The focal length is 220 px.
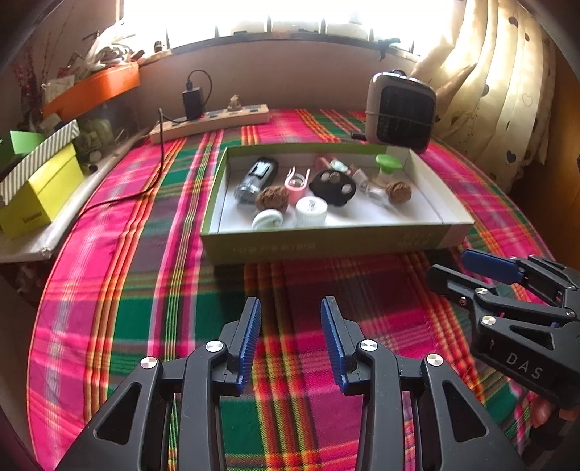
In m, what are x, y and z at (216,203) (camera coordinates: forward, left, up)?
(0.188, 0.065, 0.038)

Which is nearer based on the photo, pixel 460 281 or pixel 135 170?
pixel 460 281

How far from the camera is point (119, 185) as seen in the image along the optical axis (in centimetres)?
25.9

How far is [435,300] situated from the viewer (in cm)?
14.8

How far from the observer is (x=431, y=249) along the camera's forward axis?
18.0cm

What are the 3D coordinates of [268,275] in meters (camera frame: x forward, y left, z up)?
(0.165, 0.016, -0.022)

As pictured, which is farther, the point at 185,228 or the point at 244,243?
the point at 185,228

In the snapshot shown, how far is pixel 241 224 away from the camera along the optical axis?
0.197 metres

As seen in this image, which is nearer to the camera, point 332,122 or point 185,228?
point 185,228

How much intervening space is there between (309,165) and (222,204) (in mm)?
119

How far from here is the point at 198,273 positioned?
0.165 meters

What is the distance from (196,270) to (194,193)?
0.111 metres

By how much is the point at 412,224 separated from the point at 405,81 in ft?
0.838

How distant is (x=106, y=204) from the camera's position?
228mm

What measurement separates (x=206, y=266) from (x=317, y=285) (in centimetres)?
8.8

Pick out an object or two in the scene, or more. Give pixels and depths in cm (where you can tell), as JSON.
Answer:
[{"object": "black disc", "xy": [333, 183], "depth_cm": 20.7}, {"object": "curtain", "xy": [507, 91]}, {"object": "power strip", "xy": [210, 121], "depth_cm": 37.0}, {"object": "dark gadget", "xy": [255, 178], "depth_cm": 21.1}, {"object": "pink clip", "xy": [298, 181], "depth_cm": 22.0}, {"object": "white cap", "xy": [310, 211], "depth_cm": 18.1}]

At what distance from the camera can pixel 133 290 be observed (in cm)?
15.2

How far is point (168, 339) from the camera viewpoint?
128mm
